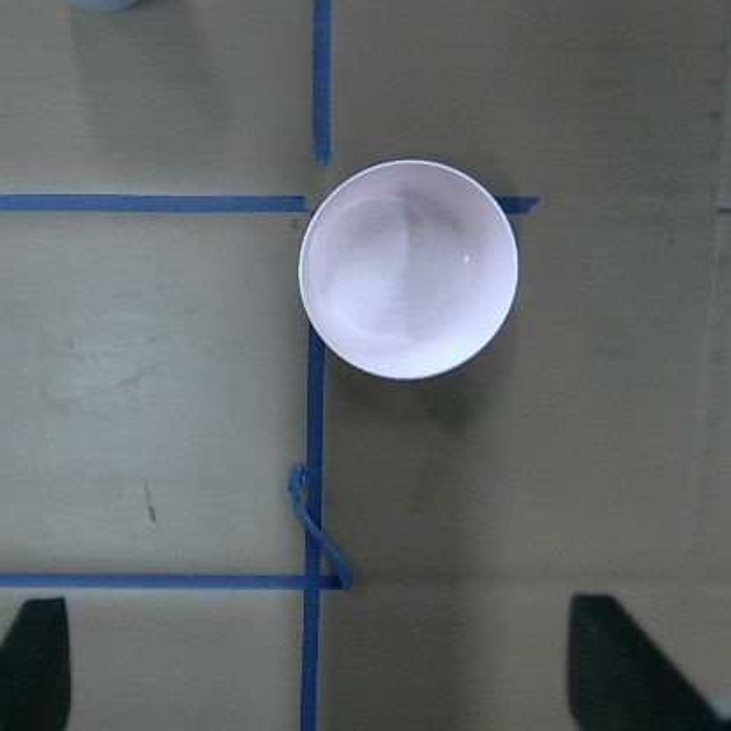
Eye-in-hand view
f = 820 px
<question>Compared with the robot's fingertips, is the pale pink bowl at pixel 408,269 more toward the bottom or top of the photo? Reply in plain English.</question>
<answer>The pale pink bowl at pixel 408,269 is nearer the top of the photo than the robot's fingertips.</answer>
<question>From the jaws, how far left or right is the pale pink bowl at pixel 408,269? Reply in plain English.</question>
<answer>7.7 cm to the right to line up with the pale pink bowl at pixel 408,269.</answer>
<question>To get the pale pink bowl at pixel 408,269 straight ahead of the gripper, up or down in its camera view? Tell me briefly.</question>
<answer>Up, as the camera sees it.</answer>
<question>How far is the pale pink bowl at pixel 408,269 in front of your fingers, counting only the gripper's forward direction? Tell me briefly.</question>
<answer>Something like 33.3 cm.</answer>
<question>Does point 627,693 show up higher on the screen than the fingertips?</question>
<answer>No.</answer>
